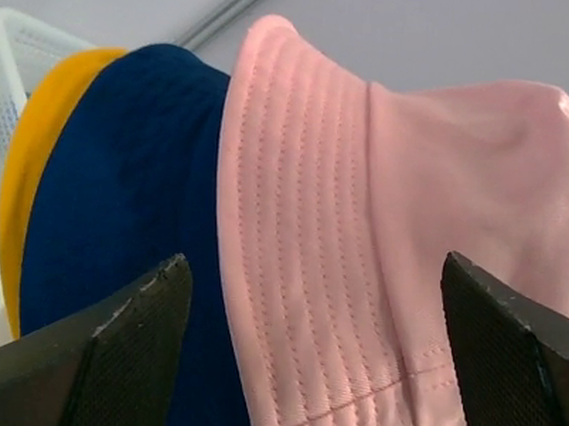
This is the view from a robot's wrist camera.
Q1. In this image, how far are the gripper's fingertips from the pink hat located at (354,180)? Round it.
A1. 6 centimeters.

